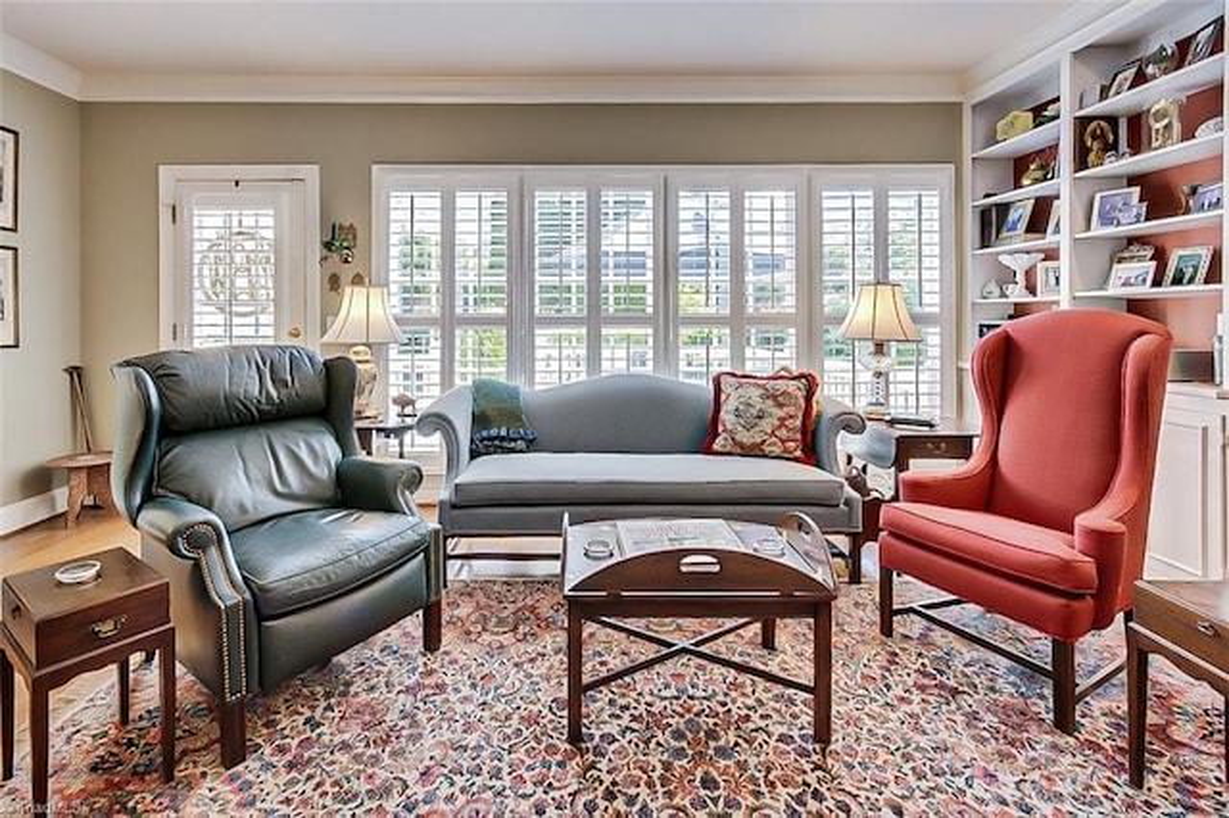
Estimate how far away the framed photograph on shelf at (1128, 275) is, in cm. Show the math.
Edge pixels: (1108, 276), (1155, 274)
Actual size ≈ 22.6 cm
Size in the image = √((1155 − 1108)² + (276 − 274)²) = 47 px
Focal length ≈ 660 px
Distance from the camera = focal length × actual size ÷ size in the image = 660 × 22.6 ÷ 47 = 317.4 cm
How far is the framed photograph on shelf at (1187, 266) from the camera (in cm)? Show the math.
Edge pixels: (1166, 266), (1210, 265)
Actual size ≈ 20.3 cm
Size in the image = √((1210 − 1166)² + (266 − 265)²) = 44 px
Distance from the camera = focal length × actual size ÷ size in the image = 660 × 20.3 ÷ 44 = 304.5 cm
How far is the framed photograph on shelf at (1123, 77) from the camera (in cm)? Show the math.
Edge pixels: (1139, 61), (1106, 98)
Actual size ≈ 23.5 cm
Size in the image = √((1139 − 1106)² + (98 − 61)²) = 50 px
Distance from the camera = focal length × actual size ÷ size in the image = 660 × 23.5 ÷ 50 = 310.2 cm
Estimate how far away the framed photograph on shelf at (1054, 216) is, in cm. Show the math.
Edge pixels: (1055, 199), (1053, 237)
Actual size ≈ 21.0 cm
Size in the image = √((1055 − 1053)² + (237 − 199)²) = 38 px
Distance from the camera = focal length × actual size ÷ size in the image = 660 × 21.0 ÷ 38 = 364.7 cm
